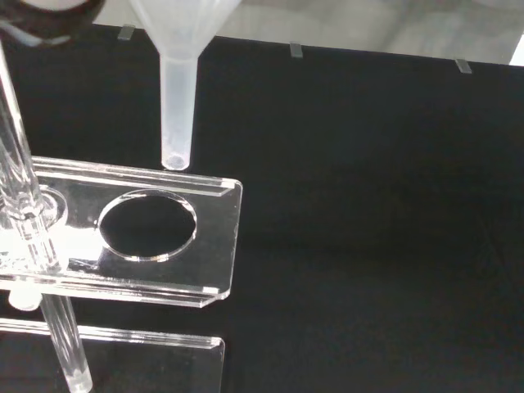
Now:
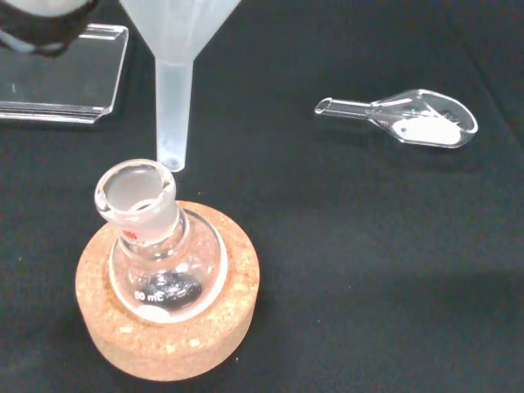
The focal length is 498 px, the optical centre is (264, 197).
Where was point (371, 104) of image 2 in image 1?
out of view
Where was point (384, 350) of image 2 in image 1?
out of view
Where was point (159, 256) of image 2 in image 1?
out of view
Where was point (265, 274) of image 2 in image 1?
out of view
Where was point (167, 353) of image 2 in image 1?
out of view
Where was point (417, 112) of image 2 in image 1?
out of view
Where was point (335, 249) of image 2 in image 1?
out of view
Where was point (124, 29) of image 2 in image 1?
[221, 342]
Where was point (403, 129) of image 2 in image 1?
out of view
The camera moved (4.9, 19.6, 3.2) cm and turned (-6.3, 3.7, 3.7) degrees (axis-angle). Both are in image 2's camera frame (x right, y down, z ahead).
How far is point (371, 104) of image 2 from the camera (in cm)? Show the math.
Match in image 1: out of view, so can't triangulate
Depth ~ 32.0 cm
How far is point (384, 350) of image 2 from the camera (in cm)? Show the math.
Match in image 1: out of view, so can't triangulate
Depth ~ 23.0 cm
